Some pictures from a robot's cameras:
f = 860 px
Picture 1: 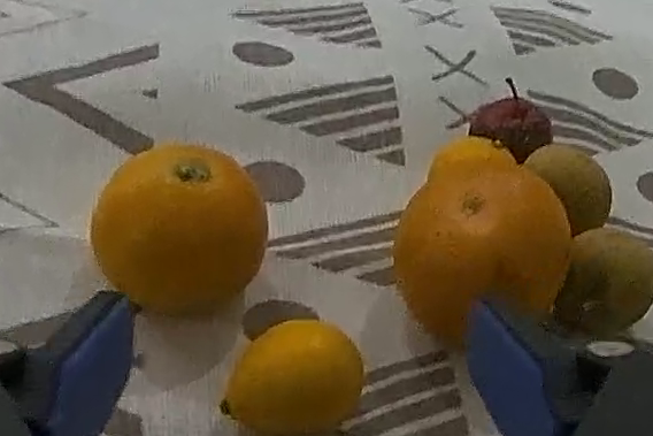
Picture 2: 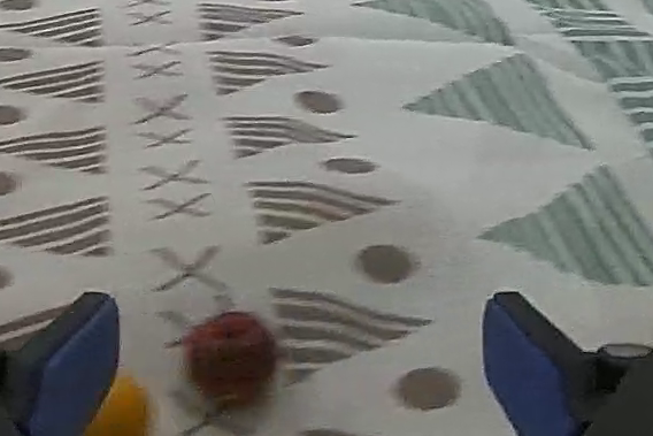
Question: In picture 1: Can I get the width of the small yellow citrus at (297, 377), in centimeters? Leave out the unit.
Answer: 2.6

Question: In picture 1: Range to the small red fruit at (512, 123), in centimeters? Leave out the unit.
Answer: 24.4

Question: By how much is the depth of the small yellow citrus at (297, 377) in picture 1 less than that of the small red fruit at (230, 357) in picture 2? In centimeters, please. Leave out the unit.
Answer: 5.2

